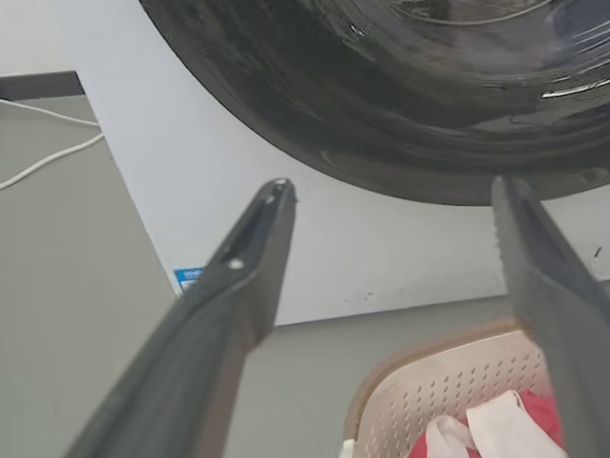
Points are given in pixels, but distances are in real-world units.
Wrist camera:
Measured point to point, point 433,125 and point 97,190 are 646 mm apart.
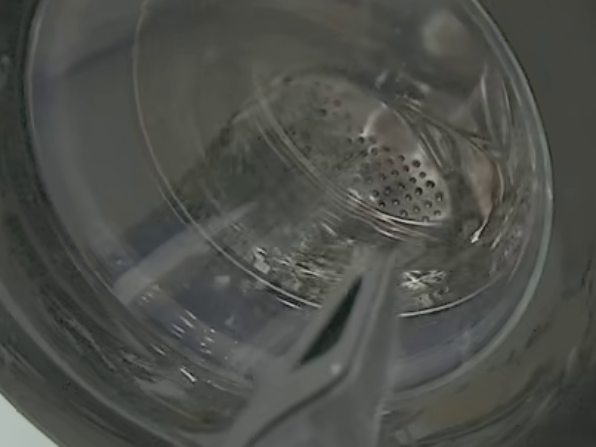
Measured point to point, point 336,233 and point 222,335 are 103 mm apart.
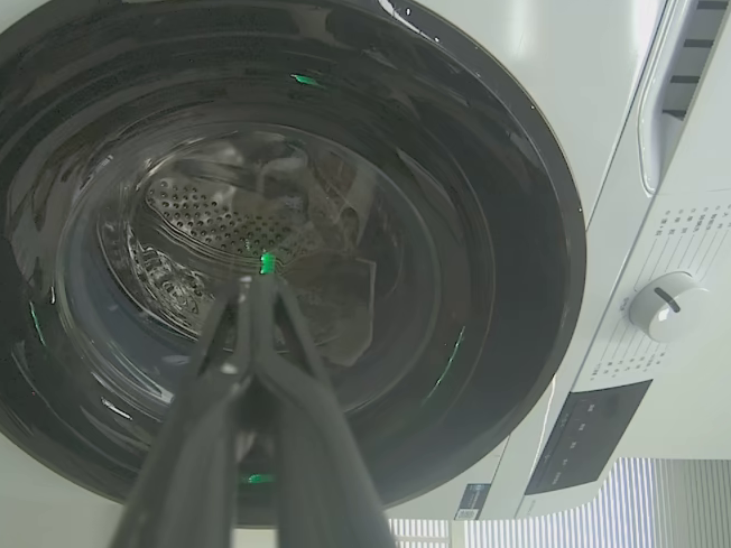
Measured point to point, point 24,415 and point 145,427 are 106 mm apart.
